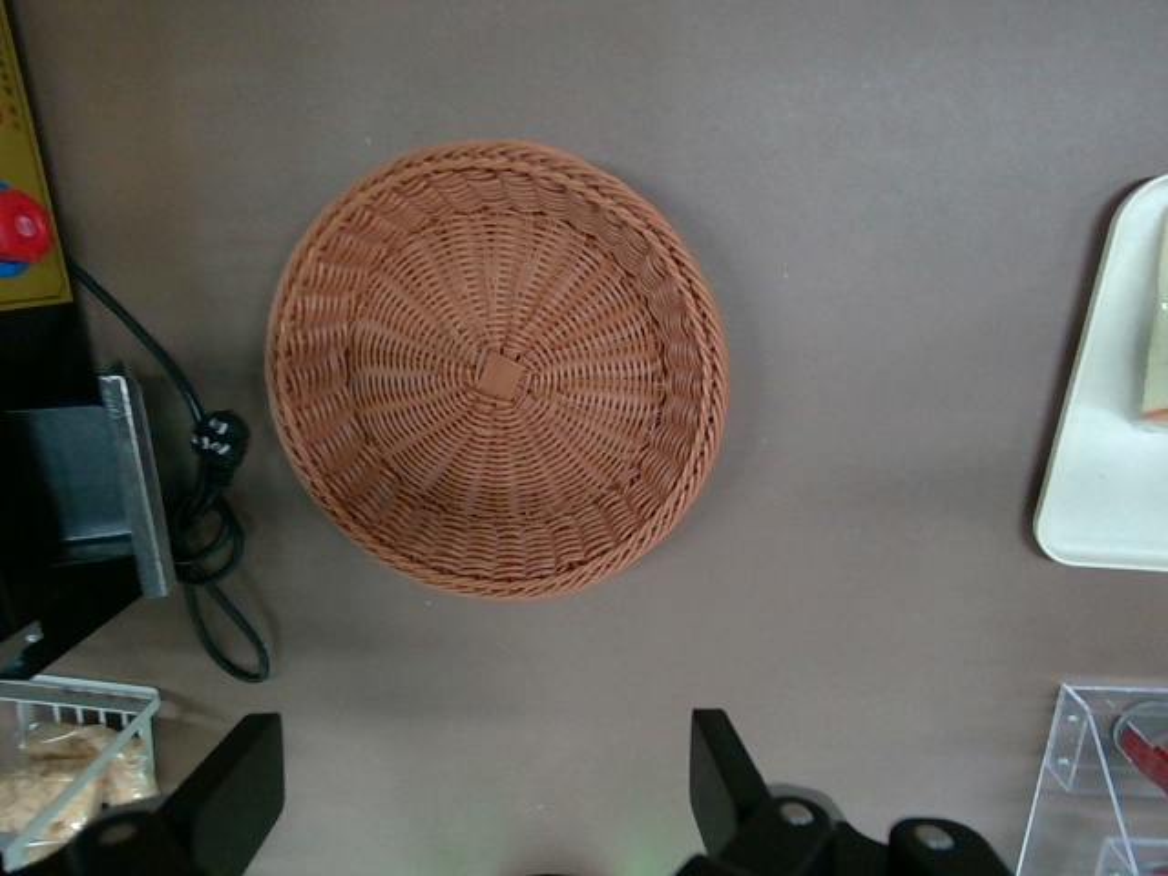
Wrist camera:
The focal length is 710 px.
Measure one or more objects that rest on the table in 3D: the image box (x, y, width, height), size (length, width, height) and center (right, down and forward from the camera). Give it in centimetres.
- brown wicker basket: [266, 141, 460, 458], [27.3, 27.3, 6.1], [-5.2, -3.9, 46.0] cm

